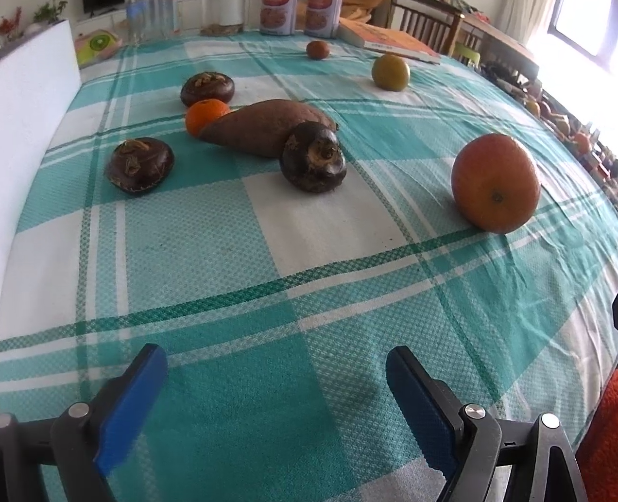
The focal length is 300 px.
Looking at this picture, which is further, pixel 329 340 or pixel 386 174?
pixel 386 174

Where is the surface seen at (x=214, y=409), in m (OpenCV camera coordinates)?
(-0.035, 0.061, 0.100)

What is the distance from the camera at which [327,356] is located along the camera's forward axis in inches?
4.77

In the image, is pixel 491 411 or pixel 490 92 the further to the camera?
pixel 490 92

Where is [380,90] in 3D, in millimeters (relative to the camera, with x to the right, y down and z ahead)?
(90, -192, 318)

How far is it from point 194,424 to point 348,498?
68mm

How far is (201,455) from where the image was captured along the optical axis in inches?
3.45

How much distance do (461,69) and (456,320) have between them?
0.72m

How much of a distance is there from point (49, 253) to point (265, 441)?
150 mm

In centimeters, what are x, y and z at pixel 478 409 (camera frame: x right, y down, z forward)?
(5.3, 4.6, 7.1)

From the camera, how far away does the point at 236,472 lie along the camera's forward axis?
0.09m

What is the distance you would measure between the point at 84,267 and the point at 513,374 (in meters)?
0.24

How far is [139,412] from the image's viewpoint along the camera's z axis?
7.4cm

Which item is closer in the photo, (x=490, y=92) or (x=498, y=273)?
(x=498, y=273)

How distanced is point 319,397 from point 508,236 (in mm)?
189

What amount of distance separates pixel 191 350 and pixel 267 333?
3.3cm

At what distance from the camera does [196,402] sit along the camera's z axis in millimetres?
100

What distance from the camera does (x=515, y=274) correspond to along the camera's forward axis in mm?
174

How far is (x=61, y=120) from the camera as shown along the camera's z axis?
20.5 cm

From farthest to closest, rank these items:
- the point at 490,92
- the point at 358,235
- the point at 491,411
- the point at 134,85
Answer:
1. the point at 490,92
2. the point at 134,85
3. the point at 358,235
4. the point at 491,411

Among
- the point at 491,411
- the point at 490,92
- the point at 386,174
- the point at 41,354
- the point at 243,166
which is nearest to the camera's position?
the point at 41,354

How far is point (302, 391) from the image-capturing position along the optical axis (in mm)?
111

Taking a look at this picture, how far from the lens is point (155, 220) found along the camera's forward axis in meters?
0.15
